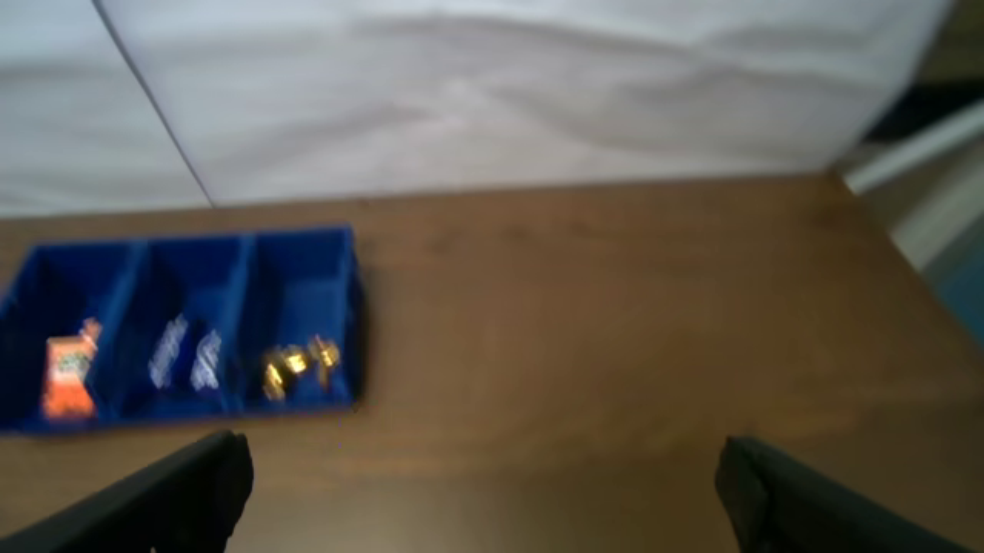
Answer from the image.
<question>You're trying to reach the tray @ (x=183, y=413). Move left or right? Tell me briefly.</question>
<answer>Should be left.</answer>
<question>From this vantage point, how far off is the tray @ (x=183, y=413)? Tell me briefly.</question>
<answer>Estimated at 433 millimeters.</answer>
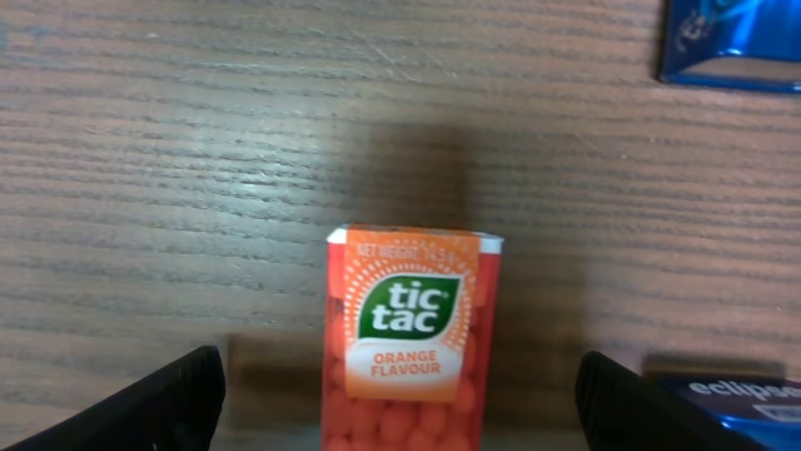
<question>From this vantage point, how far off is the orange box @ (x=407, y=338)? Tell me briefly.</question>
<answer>Estimated at 76 millimeters.</answer>
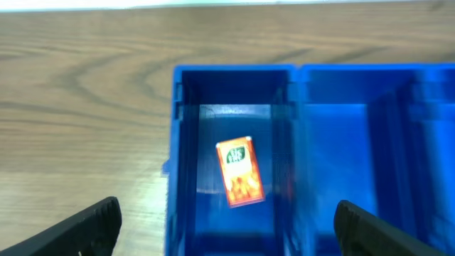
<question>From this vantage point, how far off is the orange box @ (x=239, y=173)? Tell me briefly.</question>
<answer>Estimated at 221 millimeters.</answer>
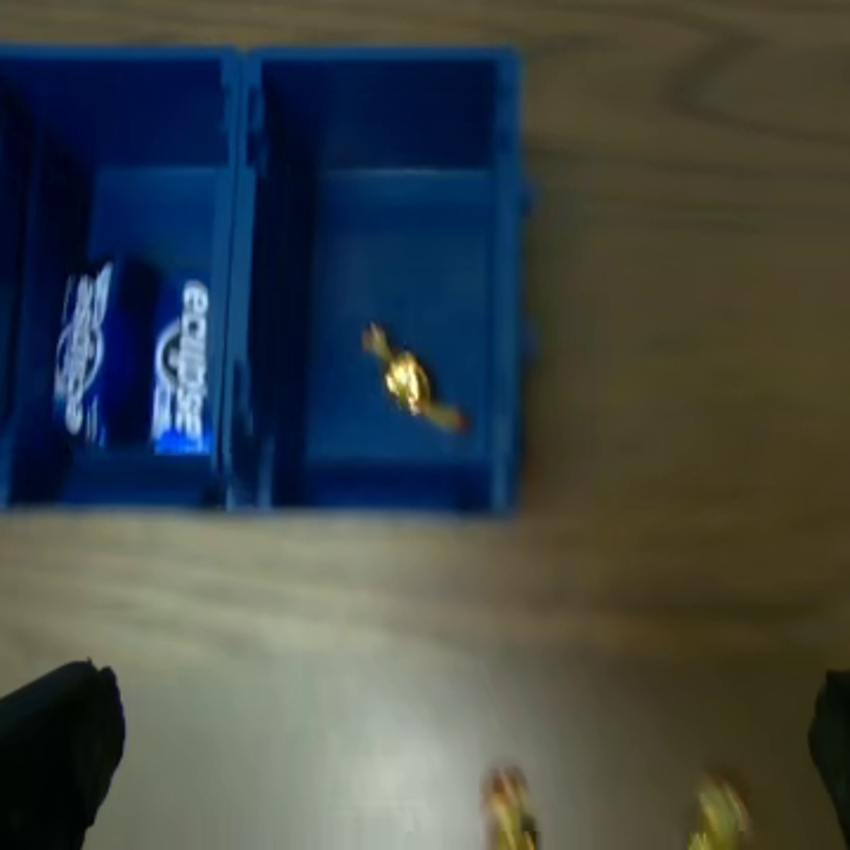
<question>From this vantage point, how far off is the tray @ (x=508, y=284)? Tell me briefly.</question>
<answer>Estimated at 261 millimeters.</answer>
